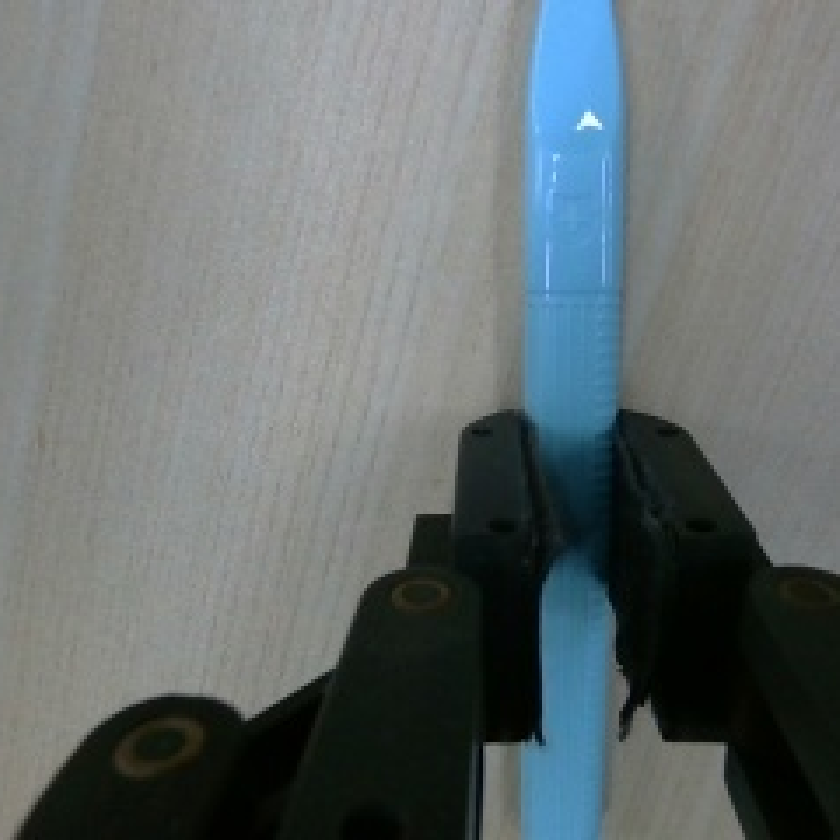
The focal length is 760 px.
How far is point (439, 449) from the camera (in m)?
0.11
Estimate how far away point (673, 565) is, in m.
0.07
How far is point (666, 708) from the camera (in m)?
0.07
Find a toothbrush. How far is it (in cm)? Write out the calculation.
Location: (575, 99)
Endpoints: (528, 419), (612, 420)
Apparent span = √((612 - 528)² + (420 - 419)²) = 84 px
True span ≈ 1.0 cm
Distance from the camera = focal length × true span / apparent span = 760 × 1.0 / 84 = 9.0 cm
